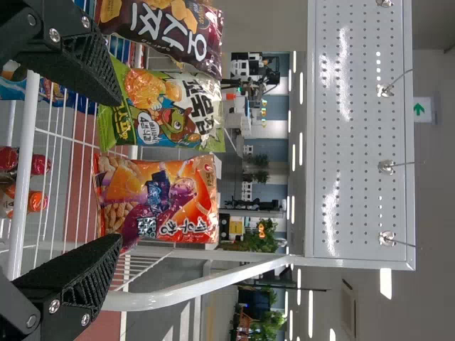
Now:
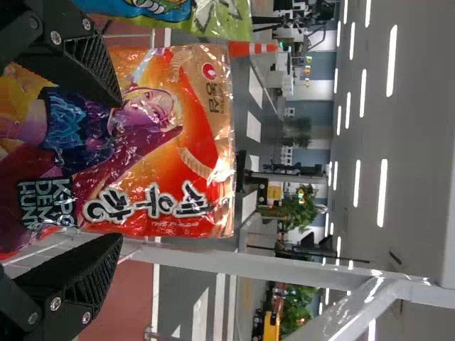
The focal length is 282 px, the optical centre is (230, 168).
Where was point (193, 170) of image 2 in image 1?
[201, 212]
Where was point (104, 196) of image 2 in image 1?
[168, 224]
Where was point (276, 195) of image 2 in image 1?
[237, 229]
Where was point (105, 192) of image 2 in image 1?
[168, 222]
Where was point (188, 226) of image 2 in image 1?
[198, 237]
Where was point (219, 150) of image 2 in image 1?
[211, 202]
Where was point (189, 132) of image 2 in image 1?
[199, 195]
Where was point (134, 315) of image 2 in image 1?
out of view
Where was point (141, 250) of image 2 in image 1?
[173, 251]
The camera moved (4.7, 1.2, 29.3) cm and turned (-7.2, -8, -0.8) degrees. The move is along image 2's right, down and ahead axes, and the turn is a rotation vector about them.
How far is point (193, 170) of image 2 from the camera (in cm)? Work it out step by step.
Same point in image 1: (201, 212)
Lens distortion: small
With the camera's turn undone = (201, 212) rotated by (7.2, 8, 0.8) degrees = (240, 176)
Parallax in x = 240 - 193 = 47 px
Pixels from centre = 240 - 230 = 10 px
Depth = (focal length · move right - pixels from centre · move ahead) / parallax = (282 · 4.7 - 10 · 29.3) / 47 = (1325.4 - 293) / 47 = 1032.4 / 47 = 22.0 cm
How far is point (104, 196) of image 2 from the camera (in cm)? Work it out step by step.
Same point in image 1: (168, 224)
Lens distortion: small
With the camera's turn undone = (168, 224) rotated by (7.2, 8, 0.8) degrees = (209, 186)
Parallax in x = 209 - 104 = 105 px
Pixels from centre = 209 - 230 = -21 px
Depth = (focal length · move right - pixels from centre · move ahead) / parallax = (282 · 4.7 - (-21) · 29.3) / 105 = (1325.4 - (-615.3)) / 105 = 1940.7 / 105 = 18.5 cm
